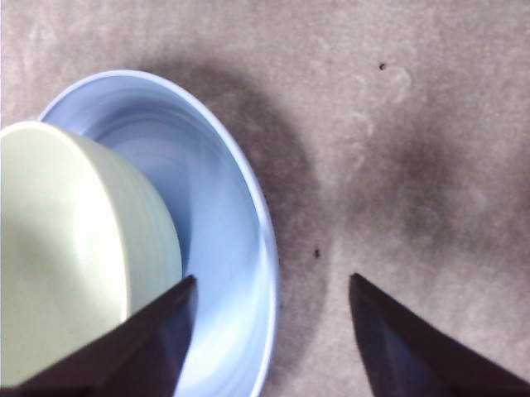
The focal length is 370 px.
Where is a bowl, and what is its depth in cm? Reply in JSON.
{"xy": [91, 251], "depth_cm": 22.4}
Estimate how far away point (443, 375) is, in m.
0.069
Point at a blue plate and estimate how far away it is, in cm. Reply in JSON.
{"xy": [135, 112], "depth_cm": 19.9}
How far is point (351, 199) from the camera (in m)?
0.153
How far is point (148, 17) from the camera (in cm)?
20.7
